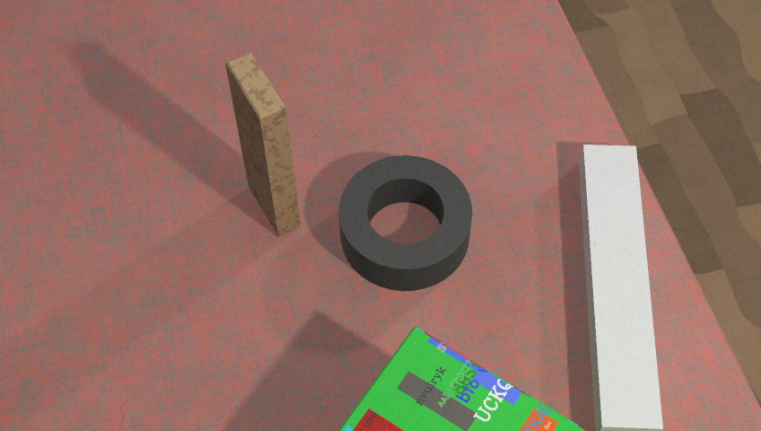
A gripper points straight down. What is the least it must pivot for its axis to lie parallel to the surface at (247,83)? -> About 88 deg.
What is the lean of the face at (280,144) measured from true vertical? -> About 0 deg.
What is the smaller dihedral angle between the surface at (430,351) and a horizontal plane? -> About 0 deg.
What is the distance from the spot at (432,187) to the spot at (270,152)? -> About 7.8cm.
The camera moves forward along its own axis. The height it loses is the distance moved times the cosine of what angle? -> About 32 deg.
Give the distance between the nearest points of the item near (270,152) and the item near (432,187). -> About 1.7cm.
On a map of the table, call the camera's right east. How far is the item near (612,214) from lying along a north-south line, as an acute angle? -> About 3 deg.
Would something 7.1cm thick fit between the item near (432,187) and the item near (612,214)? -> No.
